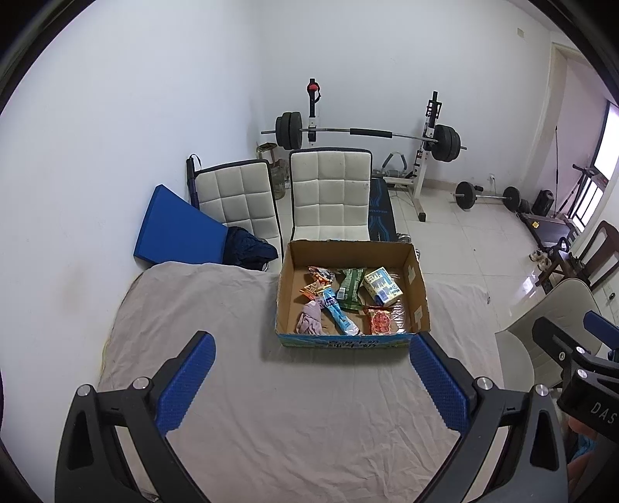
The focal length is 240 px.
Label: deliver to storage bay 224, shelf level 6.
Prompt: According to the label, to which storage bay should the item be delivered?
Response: The item should be delivered to storage bay 224.

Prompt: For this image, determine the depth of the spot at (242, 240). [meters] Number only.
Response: 1.088

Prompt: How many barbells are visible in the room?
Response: Two barbells.

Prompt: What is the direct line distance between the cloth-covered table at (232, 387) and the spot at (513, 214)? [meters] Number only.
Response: 3.126

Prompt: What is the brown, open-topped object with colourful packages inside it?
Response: It is a cardboard box.

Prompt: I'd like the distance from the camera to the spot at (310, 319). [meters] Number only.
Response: 0.533

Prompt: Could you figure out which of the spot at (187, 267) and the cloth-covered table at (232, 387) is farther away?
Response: spot at (187, 267)

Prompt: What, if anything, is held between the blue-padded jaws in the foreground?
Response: Nothing is held between the blue-padded jaws.

